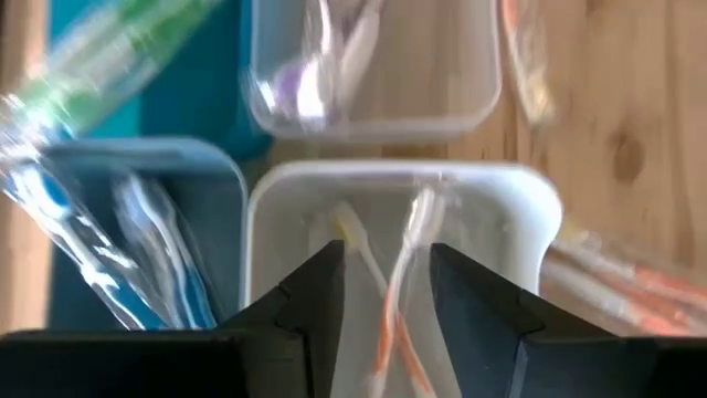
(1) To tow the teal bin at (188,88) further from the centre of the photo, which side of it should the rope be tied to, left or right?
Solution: left
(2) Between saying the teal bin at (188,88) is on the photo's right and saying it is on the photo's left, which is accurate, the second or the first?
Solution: the second
